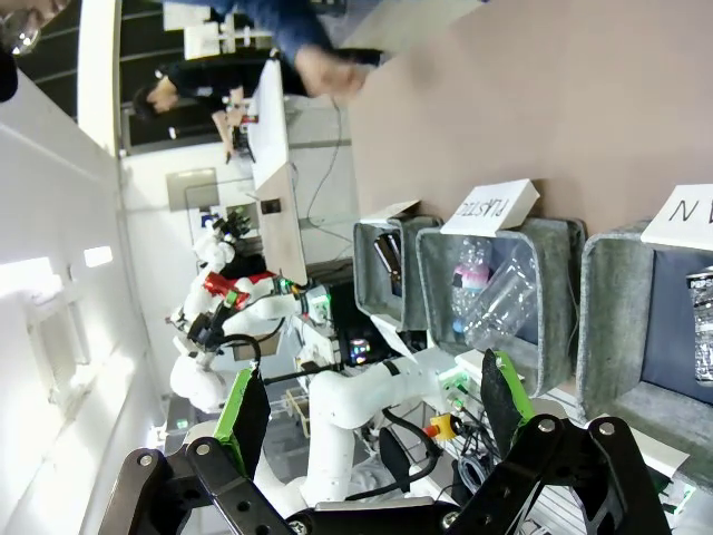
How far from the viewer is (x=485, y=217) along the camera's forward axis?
524 mm

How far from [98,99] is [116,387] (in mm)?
3569

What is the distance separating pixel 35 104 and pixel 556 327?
11.698 ft

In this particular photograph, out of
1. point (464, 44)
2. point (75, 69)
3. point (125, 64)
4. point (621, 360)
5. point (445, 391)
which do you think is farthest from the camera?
point (125, 64)

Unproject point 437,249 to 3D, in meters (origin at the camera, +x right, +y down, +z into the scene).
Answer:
(0.140, -0.046, 0.693)

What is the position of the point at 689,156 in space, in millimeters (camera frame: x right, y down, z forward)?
(341, -122, 300)

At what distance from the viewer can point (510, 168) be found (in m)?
0.568

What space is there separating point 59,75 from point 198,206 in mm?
2834

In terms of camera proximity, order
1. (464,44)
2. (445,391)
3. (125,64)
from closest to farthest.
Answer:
(464,44) < (445,391) < (125,64)

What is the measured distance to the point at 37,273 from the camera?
2.194 m

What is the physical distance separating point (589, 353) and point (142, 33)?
6.035 metres

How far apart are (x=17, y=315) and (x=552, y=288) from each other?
2646mm

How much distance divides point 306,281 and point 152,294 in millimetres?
4234

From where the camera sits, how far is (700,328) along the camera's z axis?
0.284 m

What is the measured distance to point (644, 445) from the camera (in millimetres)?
317

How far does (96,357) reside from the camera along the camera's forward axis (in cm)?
304.3

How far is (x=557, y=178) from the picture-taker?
1.596 ft

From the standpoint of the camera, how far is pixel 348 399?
87.2 centimetres

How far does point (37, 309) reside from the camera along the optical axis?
209.3 cm

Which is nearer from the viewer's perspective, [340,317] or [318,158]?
[340,317]

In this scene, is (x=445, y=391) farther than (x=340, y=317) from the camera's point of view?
No

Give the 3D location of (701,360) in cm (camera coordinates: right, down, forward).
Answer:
(33.3, 8.2, 28.1)
